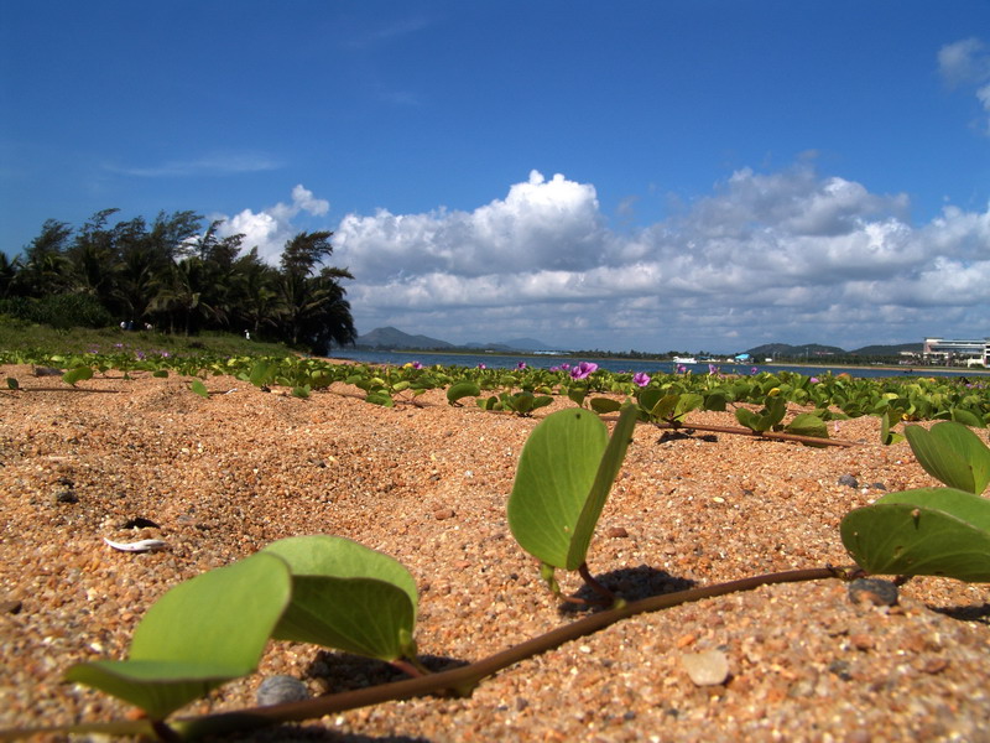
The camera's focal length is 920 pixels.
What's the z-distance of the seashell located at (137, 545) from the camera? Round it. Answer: 19 inches from the camera.
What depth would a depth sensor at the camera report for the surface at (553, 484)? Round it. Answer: Around 15 inches.
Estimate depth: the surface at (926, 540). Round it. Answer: The surface at (926, 540) sits about 15 inches away.
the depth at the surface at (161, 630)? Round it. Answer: 12 inches or so.
